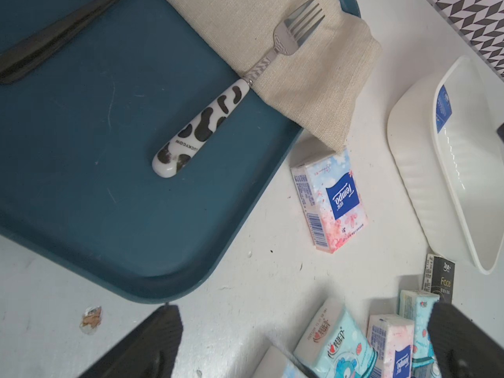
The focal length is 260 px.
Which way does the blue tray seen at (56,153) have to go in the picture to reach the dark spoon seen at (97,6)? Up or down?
up

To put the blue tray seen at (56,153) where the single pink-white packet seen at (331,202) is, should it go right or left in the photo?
right

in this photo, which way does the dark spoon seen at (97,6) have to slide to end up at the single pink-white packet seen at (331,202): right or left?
right

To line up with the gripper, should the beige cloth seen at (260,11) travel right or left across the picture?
right

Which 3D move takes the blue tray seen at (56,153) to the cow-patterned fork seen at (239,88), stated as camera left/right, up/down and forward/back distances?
right 8.8 centimeters, then up 4.4 centimeters, then forward 5.2 centimeters

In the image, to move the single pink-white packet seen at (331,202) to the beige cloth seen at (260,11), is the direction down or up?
up

